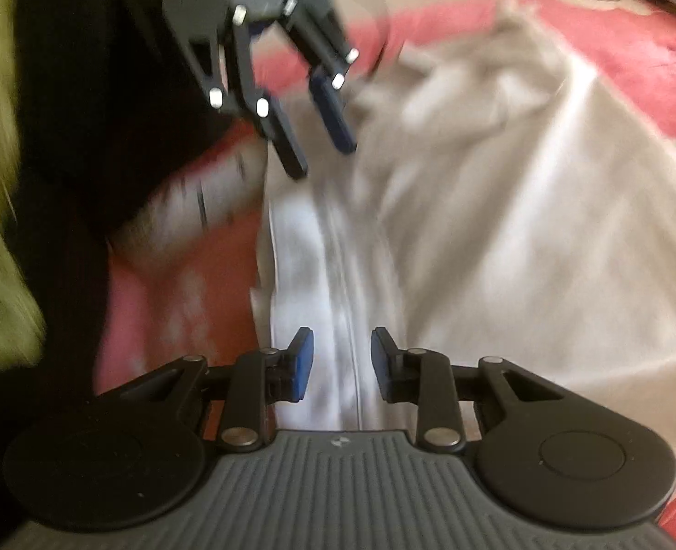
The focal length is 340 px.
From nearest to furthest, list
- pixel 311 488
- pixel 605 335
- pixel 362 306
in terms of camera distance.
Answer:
pixel 311 488, pixel 605 335, pixel 362 306

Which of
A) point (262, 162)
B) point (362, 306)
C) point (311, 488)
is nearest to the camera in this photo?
point (311, 488)

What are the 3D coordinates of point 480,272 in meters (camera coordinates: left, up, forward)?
(-0.082, 0.001, 0.186)

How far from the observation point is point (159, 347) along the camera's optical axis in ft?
0.831

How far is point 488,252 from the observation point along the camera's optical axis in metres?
0.189

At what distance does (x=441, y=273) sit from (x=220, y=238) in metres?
0.185

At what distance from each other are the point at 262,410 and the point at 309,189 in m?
0.211

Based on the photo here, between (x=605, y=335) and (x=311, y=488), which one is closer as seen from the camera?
(x=311, y=488)

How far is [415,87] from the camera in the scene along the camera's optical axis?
0.857 feet

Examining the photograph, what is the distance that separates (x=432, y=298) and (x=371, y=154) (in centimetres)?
12.6

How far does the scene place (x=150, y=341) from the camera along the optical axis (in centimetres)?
26.0

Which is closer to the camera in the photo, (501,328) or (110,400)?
(110,400)

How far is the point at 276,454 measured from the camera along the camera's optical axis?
0.055m

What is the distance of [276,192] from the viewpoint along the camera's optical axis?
10.18 inches

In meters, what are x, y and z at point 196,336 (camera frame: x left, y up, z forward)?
(0.109, -0.047, 0.244)

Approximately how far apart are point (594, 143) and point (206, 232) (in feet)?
1.072

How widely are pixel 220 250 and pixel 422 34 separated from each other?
380 millimetres

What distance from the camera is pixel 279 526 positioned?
0.038 metres

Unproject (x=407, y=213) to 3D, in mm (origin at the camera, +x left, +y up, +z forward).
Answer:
(-46, 41, 220)

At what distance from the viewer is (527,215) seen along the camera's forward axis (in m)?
0.190

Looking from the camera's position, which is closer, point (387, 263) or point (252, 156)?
point (387, 263)

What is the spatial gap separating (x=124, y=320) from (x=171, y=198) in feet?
0.405

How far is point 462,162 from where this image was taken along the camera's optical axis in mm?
221
